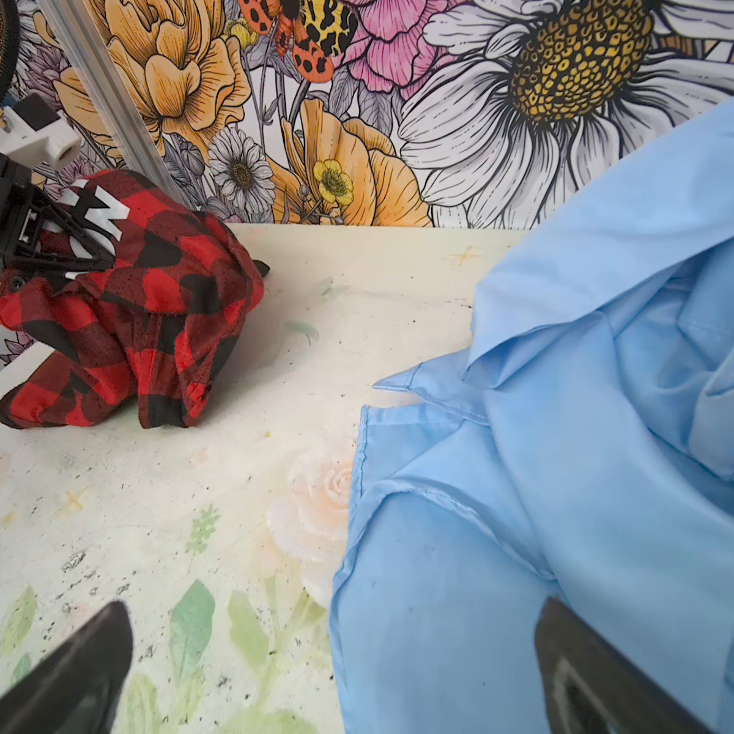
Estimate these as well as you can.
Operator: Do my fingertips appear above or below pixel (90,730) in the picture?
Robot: The fingertips appear above pixel (90,730) in the picture.
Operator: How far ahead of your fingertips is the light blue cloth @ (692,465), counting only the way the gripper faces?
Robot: The approach-axis offset between the TCP and the light blue cloth @ (692,465) is 9.1 cm.
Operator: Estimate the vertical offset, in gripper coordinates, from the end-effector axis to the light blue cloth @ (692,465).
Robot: The TCP, moving up or down in gripper coordinates to center on the light blue cloth @ (692,465), needs to go 2.9 cm down.
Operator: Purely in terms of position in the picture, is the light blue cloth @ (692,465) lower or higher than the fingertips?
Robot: In the picture, the light blue cloth @ (692,465) appears higher than the fingertips.
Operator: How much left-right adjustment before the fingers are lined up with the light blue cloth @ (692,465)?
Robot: The left/right gap between the gripper fingers and the light blue cloth @ (692,465) measures 16.9 cm right.
